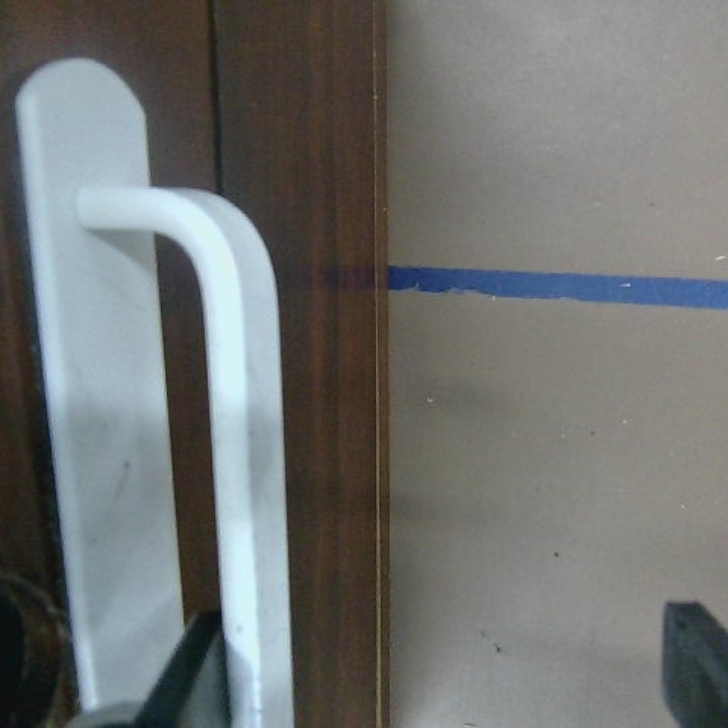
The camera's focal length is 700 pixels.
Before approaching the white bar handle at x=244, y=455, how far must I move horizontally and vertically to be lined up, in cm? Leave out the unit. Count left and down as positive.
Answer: [3.7, -4.7]
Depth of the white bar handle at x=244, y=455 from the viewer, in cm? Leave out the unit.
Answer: 12.1
